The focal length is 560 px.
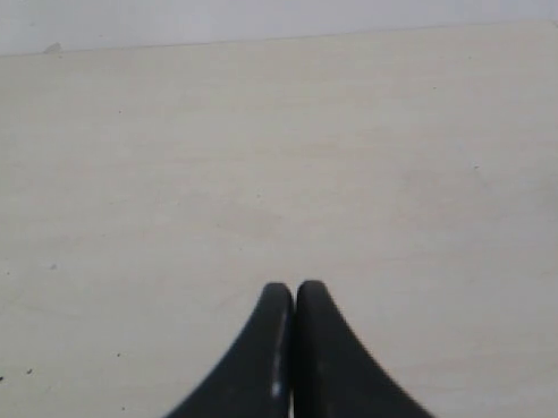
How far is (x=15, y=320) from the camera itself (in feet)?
1.119

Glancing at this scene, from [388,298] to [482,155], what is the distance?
172mm

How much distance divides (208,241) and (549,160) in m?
0.268

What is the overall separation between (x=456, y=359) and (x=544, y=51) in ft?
1.386

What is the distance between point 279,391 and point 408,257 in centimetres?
28.9

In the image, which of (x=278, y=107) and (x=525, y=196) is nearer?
(x=525, y=196)

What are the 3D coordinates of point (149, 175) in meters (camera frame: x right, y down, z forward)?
(-0.104, -0.028, 0.452)

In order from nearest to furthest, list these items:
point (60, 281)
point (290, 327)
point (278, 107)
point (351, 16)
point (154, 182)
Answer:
point (290, 327) → point (60, 281) → point (154, 182) → point (278, 107) → point (351, 16)

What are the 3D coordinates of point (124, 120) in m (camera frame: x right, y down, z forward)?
(-0.144, -0.083, 0.525)

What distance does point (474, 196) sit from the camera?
0.399 m

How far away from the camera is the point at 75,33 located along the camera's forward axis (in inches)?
25.40

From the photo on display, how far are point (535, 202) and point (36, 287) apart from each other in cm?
33.7

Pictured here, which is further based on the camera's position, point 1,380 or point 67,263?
point 67,263

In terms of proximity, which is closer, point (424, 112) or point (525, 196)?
point (525, 196)

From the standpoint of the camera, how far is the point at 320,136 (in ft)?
1.571

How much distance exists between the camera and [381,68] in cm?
57.4

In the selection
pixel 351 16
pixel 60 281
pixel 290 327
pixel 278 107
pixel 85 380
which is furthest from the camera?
pixel 351 16

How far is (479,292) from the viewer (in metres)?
0.329

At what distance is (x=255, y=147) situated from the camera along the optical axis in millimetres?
472

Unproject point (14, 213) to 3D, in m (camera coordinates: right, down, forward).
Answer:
(-0.195, 0.003, 0.424)

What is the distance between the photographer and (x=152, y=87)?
57.4cm

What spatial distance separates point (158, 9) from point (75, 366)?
442mm

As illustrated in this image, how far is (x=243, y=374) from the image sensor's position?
82 mm
